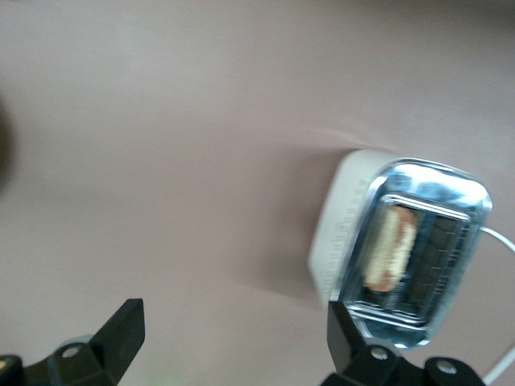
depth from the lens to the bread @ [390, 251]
38.0cm or so.
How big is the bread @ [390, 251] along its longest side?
I'd put the bread @ [390, 251] at 11.3cm.
